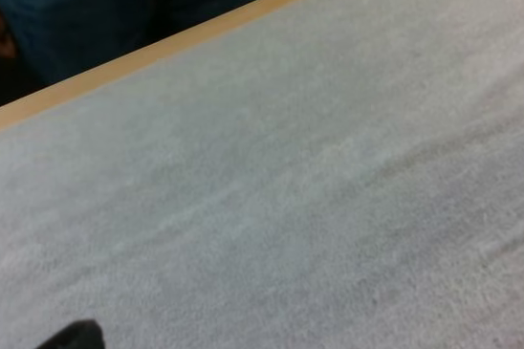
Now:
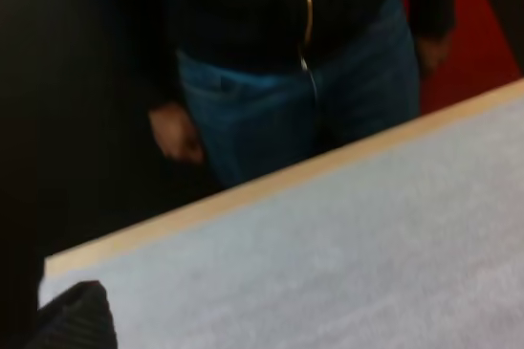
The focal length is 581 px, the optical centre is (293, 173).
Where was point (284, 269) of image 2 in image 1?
[118, 165]
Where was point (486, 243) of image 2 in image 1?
[329, 119]
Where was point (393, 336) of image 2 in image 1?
[239, 220]
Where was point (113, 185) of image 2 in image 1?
out of view
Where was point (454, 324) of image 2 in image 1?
[300, 202]
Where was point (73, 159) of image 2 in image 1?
out of view
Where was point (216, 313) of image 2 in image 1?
[41, 220]
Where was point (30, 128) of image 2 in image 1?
out of view
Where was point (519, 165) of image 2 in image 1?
[360, 40]
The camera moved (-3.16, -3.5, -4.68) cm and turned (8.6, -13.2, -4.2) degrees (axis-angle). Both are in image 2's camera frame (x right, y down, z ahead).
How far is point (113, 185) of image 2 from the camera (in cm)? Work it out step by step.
Same point in image 1: out of view, so can't triangulate
Depth by eye ≈ 135.4 cm
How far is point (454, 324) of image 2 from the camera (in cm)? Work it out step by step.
Same point in image 1: (300, 202)
Lens distortion: small
With the camera's turn undone = (300, 202) rotated by (-8.6, 13.2, 4.2) degrees = (433, 299)
Disparity in y = 299 - 324 = -25 px
Pixels from centre = 299 - 173 = 126 px
Depth = (focal length · move down - pixels from centre · move ahead) / disparity = (581 · (-3.5) - 126 · (-4.68)) / (-25) = (-2033.5 - (-589.68)) / (-25) = -1443.82 / (-25) = 57.8 cm
